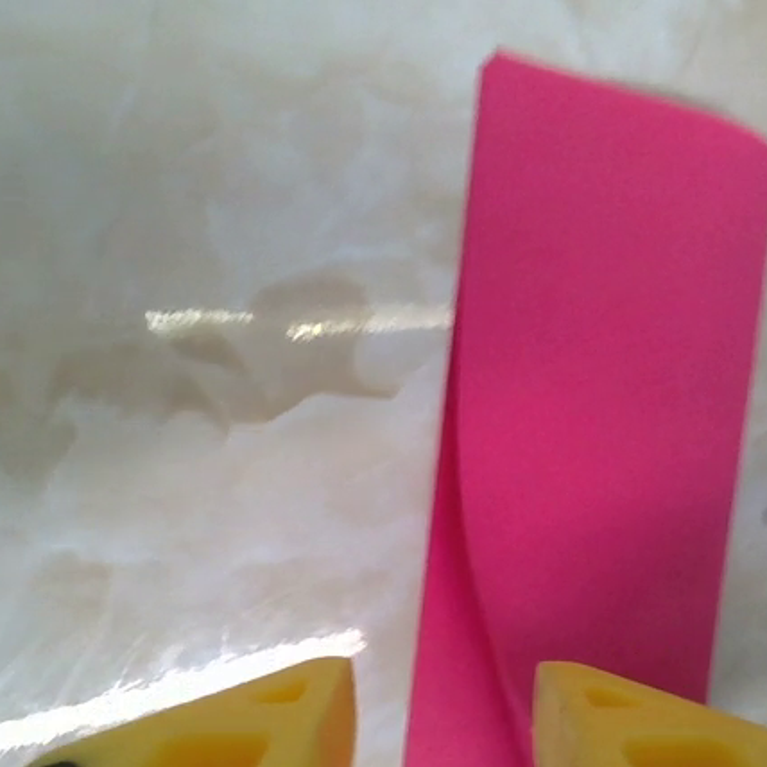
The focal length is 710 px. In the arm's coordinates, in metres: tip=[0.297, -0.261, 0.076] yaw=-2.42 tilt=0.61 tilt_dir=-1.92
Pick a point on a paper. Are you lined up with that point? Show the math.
Paper: pixel (608, 395)
Going straight down, the gripper lands at: (290, 554)
Offset right in the picture ≈ 0.082 m
Offset up in the picture ≈ 0.029 m
Picture right, in the arm's axes = (cos(yaw), sin(yaw)) = (cos(-2.42), sin(-2.42)) = (-0.751, -0.661)
Picture up, in the arm's axes = (-sin(yaw), cos(yaw)) = (0.661, -0.751)
Move = offset right × picture right + offset up × picture up = 0.082 × (-0.751, -0.661) + 0.029 × (0.661, -0.751) = (-0.042, -0.076) m
New position = tip + move = (0.297, -0.261) + (-0.042, -0.076) = (0.255, -0.337) m
Distance to move = √((-0.042)² + (-0.076)²) = 0.087 m
Lined up (within 0.02 m)? 0.087 ≥ 0.02, so no
